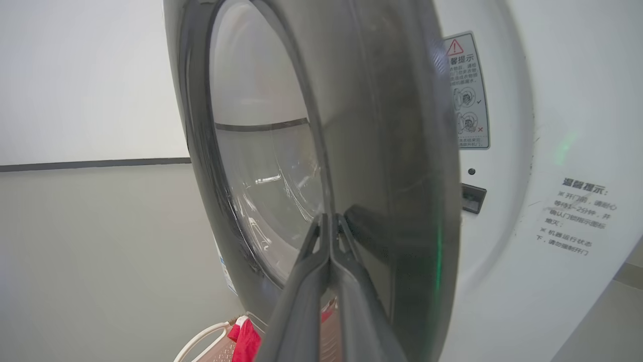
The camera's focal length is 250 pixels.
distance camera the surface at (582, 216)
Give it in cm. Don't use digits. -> Thirteen centimetres
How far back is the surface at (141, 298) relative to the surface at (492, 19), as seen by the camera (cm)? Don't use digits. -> Forty-eight centimetres
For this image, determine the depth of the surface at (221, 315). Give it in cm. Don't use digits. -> Fifty-seven centimetres
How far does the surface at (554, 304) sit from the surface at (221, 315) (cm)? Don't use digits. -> Sixty-two centimetres
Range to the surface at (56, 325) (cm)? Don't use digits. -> Fifty-two centimetres
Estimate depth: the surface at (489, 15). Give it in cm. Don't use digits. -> Thirteen centimetres
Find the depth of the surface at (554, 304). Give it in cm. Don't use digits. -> Fifteen centimetres
